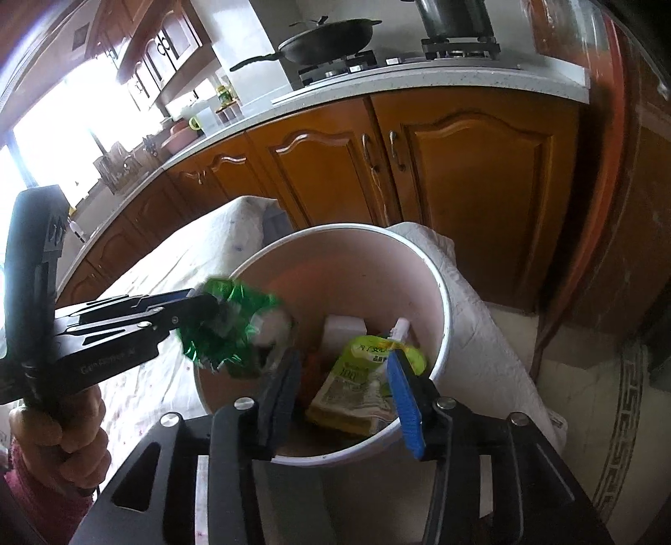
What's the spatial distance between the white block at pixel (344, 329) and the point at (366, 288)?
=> 6.7 cm
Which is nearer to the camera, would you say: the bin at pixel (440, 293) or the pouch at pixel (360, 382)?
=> the bin
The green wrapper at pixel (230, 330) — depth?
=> 17.1 cm
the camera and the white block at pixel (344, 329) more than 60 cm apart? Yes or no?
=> no
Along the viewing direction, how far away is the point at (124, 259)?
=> 110.6 cm
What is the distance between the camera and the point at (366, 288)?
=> 28.6 cm
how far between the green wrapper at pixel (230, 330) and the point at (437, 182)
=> 58.4 cm
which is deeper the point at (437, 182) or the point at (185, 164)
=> the point at (185, 164)
